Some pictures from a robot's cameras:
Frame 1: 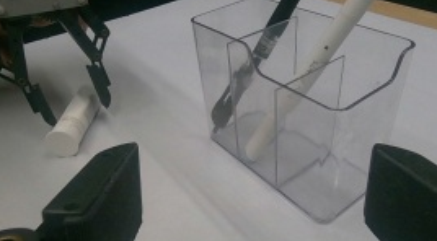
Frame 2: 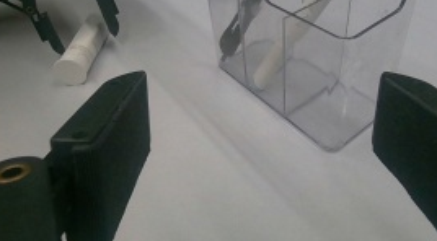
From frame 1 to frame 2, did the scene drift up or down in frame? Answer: Up
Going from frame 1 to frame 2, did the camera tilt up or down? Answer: Down
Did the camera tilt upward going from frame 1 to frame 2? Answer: No
